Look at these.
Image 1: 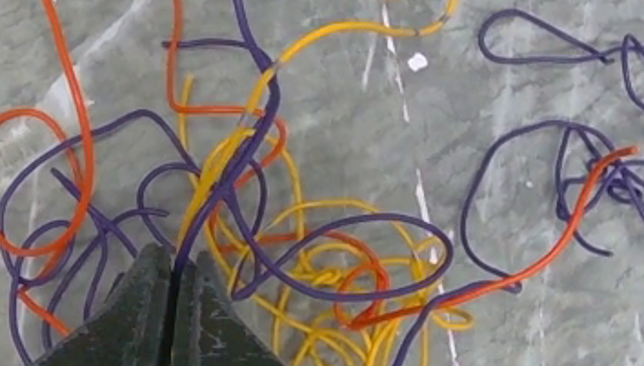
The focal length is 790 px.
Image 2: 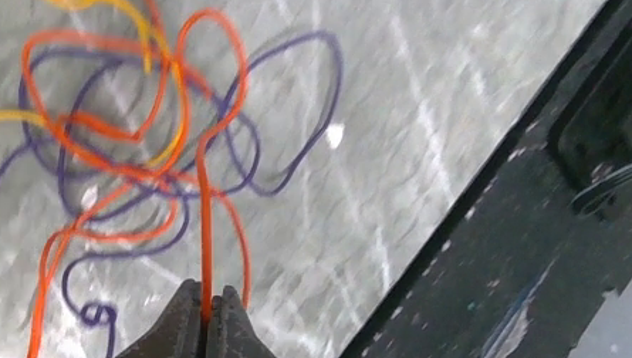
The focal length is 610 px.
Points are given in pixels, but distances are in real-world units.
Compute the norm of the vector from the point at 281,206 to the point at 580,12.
19.5 centimeters.

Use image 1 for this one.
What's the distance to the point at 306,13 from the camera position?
26.7 centimeters.

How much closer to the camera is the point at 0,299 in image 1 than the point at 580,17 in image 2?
11.5 centimeters.

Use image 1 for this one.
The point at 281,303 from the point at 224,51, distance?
8.4 centimeters.

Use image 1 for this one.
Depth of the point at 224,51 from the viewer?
25.5 centimeters.

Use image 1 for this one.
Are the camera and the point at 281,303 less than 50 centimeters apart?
Yes.

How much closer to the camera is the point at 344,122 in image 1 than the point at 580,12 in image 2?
6.9 centimeters.

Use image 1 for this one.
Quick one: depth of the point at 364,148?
27.2 centimeters.

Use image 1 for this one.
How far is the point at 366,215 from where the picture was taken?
27.0 centimeters.

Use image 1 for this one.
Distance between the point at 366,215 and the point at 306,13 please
7.1 centimeters.

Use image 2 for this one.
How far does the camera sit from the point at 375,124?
27.8 centimeters.

